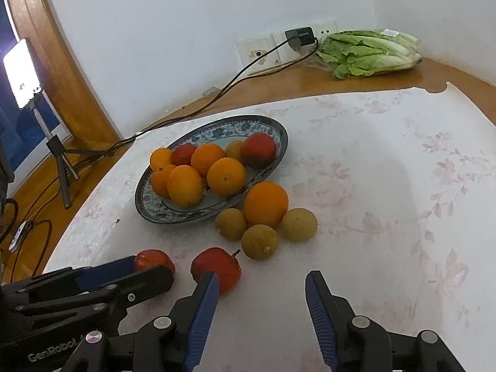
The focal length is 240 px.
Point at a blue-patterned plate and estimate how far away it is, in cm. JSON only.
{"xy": [156, 209], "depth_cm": 22.4}
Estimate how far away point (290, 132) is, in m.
0.266
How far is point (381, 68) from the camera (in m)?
0.320
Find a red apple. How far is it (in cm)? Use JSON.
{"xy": [214, 260], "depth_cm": 14.4}
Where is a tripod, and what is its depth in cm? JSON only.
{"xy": [65, 169], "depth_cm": 37.2}
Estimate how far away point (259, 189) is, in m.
0.173
